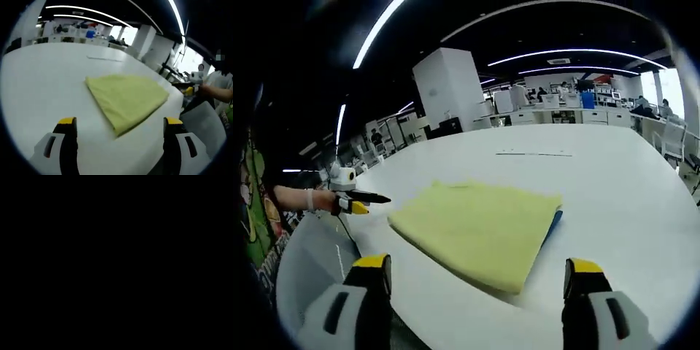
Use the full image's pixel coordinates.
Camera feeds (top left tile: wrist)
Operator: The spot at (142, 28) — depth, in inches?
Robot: about 141.9 in
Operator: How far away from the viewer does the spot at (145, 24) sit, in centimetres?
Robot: about 337.7 cm
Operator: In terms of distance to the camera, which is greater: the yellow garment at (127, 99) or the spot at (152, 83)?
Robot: the spot at (152, 83)
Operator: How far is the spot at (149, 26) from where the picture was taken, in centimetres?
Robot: about 325.5 cm
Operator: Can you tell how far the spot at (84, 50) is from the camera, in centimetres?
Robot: about 55.7 cm
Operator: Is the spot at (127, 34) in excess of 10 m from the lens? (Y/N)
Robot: N
